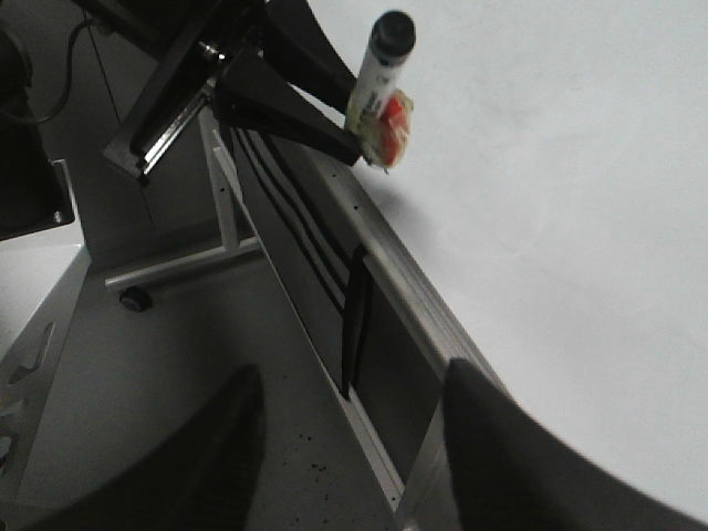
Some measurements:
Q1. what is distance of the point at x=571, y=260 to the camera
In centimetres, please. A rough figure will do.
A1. 25 centimetres.

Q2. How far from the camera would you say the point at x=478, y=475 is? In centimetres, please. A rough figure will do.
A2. 10 centimetres.

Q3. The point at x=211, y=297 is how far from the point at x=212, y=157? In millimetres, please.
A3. 439 millimetres.

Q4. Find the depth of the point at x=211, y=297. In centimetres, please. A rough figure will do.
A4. 137 centimetres.

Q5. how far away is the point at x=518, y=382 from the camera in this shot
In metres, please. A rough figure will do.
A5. 0.26 metres.

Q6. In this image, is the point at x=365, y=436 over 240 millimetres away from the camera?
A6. No.

